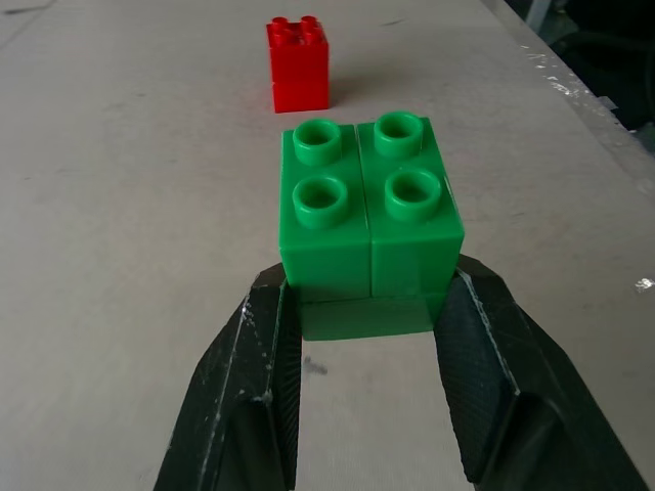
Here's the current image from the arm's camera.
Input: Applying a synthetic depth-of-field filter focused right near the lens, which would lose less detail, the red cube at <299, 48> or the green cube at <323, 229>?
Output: the green cube
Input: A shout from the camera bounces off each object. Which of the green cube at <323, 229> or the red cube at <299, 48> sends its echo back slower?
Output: the red cube
